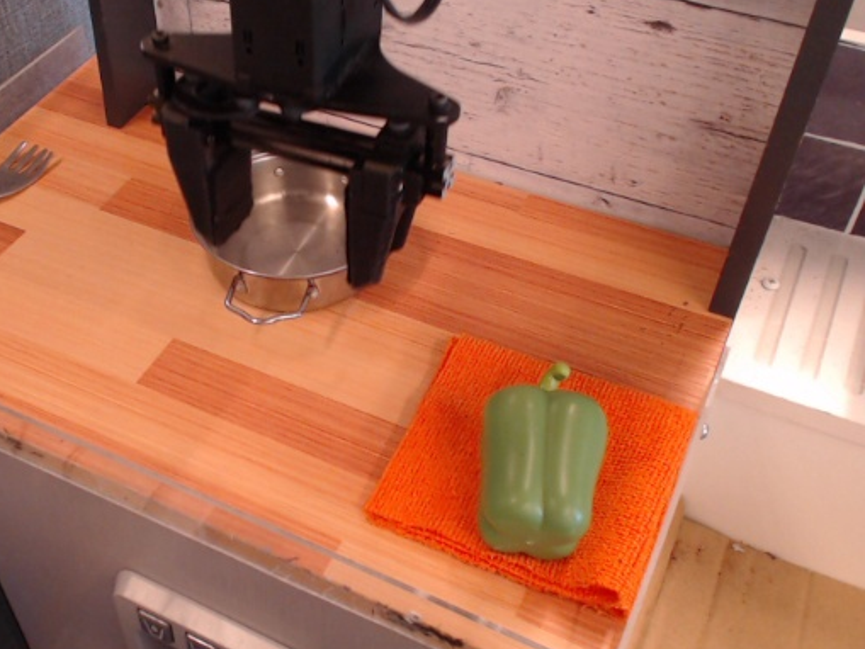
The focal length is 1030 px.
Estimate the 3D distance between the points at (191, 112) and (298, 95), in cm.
4.0
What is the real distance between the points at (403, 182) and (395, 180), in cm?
0.5
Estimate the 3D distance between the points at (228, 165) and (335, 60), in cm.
6.3
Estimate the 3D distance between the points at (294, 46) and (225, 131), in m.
0.049
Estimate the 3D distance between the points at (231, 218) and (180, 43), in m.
0.063
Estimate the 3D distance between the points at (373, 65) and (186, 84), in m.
0.059
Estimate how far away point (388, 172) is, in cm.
29.3
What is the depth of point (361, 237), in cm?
31.3
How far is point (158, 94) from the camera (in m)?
0.327
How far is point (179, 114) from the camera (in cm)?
31.4
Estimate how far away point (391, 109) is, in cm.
28.7
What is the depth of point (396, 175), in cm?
29.2
